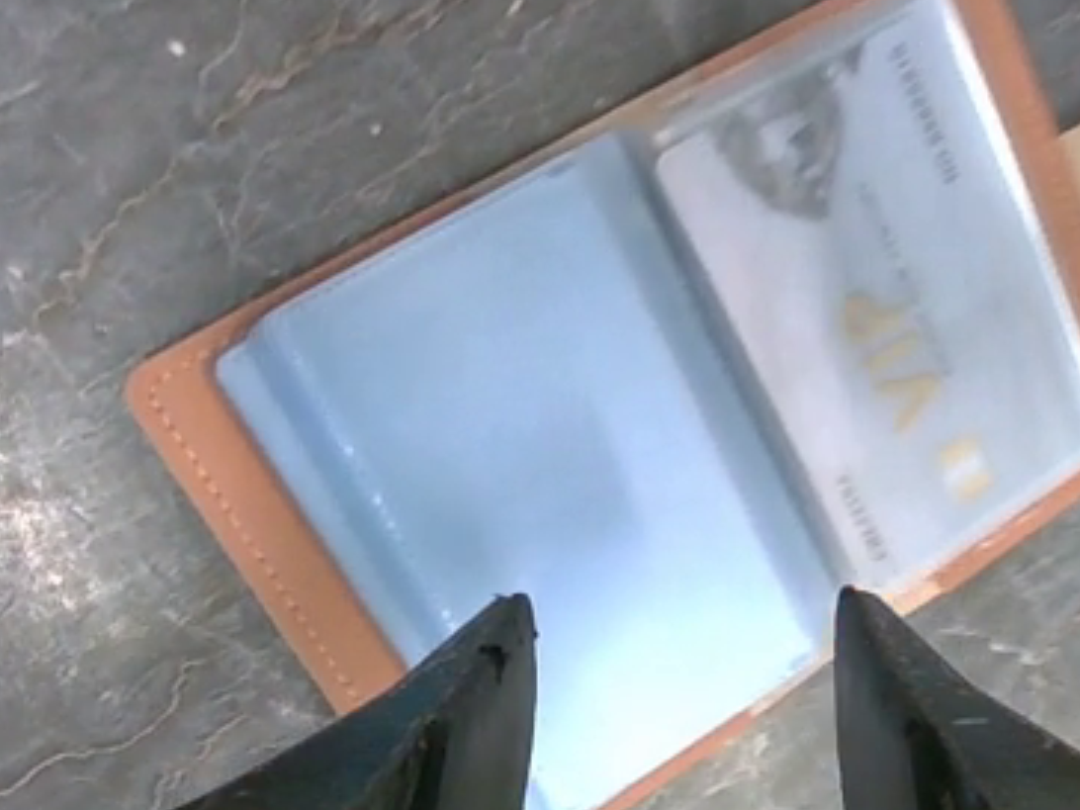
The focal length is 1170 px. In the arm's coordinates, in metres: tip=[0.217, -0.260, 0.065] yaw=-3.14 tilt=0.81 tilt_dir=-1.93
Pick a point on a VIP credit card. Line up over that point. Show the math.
VIP credit card: at (847, 194)
Going straight down, the gripper lands at: (592, 570)
Offset right in the image ≈ 0.044 m
Offset up in the image ≈ 0.061 m
Image right, in the arm's axes = (cos(yaw), sin(yaw)) = (cos(-3.14), sin(-3.14)) = (-1.000, -0.002)
Image up, in the arm's axes = (-sin(yaw), cos(yaw)) = (0.002, -1.000)
Move = offset right * image right + offset up * image up = 0.044 * (-1.000, -0.002) + 0.061 * (0.002, -1.000) = (-0.044, -0.061) m
New position = tip + move = (0.217, -0.260) + (-0.044, -0.061) = (0.173, -0.321) m
Length of the move = sqrt((-0.044)^2 + (-0.061)^2) = 0.075 m
Lined up before the move (within 0.02 m)? 0.075 >= 0.02, so no
